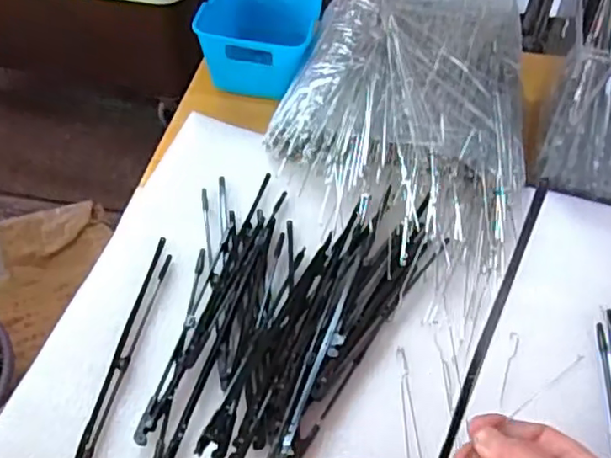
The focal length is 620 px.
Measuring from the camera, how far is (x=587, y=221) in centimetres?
51.4

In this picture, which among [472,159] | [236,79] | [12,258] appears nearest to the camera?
[472,159]

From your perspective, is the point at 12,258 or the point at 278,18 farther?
the point at 12,258

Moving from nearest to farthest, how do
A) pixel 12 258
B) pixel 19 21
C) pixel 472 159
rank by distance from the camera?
pixel 472 159 < pixel 12 258 < pixel 19 21

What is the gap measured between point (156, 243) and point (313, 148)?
0.144 metres

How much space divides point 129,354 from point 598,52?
0.402 meters

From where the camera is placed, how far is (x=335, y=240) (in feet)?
1.505

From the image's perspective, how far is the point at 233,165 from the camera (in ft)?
1.684

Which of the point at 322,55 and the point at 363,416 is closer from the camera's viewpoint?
the point at 363,416

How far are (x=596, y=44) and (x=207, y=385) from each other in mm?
376

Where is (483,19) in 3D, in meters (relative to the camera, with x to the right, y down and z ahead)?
(0.162, -0.190, 0.583)

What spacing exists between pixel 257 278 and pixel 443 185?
15.5cm

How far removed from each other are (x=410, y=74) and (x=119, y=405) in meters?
0.347

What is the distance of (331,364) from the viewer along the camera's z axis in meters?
0.387

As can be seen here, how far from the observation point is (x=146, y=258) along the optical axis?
1.443 feet

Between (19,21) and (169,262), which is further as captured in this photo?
(19,21)

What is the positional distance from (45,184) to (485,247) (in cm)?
97.0

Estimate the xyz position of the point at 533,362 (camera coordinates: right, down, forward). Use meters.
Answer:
(0.151, 0.089, 0.411)

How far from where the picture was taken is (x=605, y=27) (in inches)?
18.56

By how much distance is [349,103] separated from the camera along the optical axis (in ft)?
1.659

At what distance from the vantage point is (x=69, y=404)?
1.186ft

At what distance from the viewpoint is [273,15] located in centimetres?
65.0

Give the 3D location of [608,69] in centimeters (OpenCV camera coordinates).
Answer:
(22.3, -11.7, 47.3)
